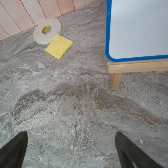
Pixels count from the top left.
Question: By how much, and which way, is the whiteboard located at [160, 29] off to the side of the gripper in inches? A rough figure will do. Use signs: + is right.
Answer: 5

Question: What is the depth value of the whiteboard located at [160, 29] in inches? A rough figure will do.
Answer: 5

